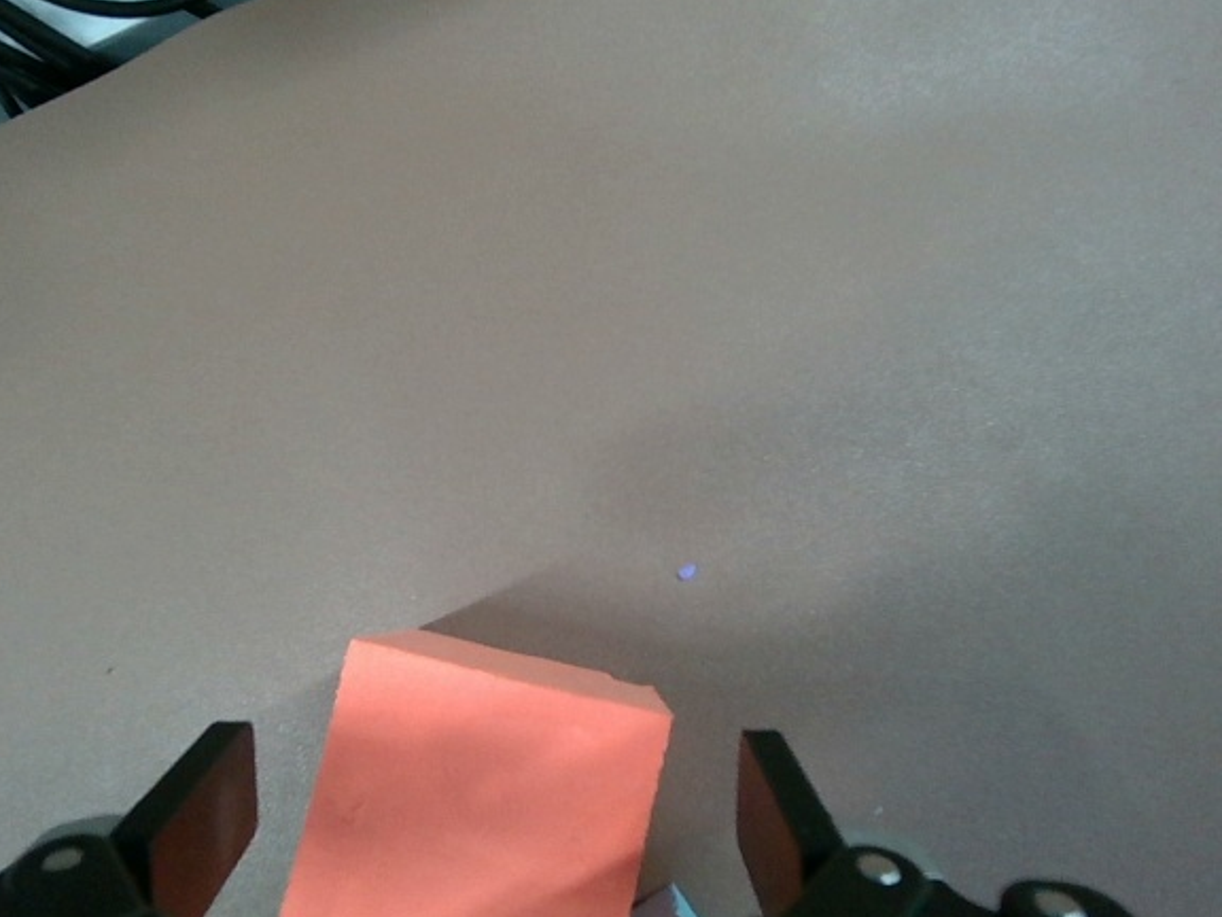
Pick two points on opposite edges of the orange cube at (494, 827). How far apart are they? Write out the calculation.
Real size ≈ 6.1 cm
Edge pixels: (314, 789), (642, 859)
Size in the image = √((642 - 314)² + (859 - 789)²) = 335 px
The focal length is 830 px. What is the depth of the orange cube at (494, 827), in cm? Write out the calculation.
Distance = focal length × real size / size in the image = 830 × 6.1 / 335 = 15.1 cm
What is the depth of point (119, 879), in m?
0.100
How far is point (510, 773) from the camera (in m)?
0.150
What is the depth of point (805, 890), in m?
0.101
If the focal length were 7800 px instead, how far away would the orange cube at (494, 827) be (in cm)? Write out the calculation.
Distance = focal length × real size / size in the image = 7800 × 6.1 / 335 = 142.0 cm
